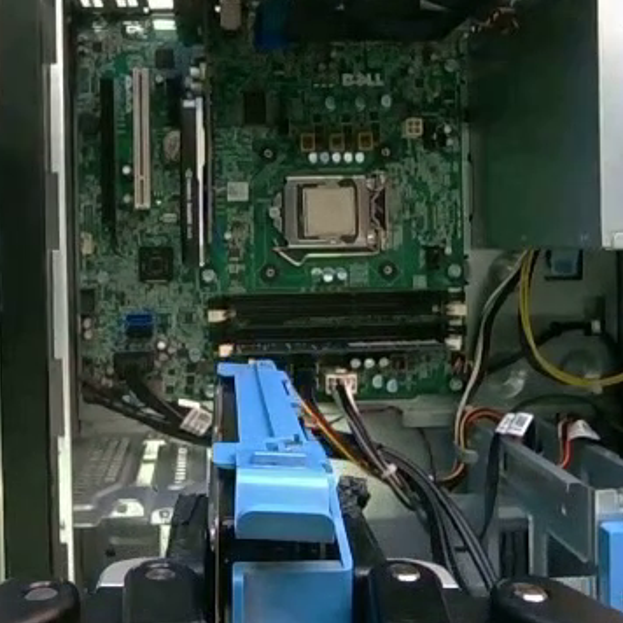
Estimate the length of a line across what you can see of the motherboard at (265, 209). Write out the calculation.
Real span: about 24.3 cm
Edge pixels: (79, 209), (462, 209)
Span in the image = 462 - 79 = 383 px
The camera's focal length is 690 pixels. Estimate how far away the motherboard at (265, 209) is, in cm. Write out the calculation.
Distance = focal length * real span / span in the image = 690 * 24.3 / 383 = 43.8 cm
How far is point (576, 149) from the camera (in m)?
0.32
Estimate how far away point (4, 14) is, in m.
0.28
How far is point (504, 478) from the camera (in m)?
0.38
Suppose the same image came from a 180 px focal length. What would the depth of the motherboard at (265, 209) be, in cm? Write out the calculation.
Distance = focal length * real span / span in the image = 180 * 24.3 / 383 = 11.4 cm
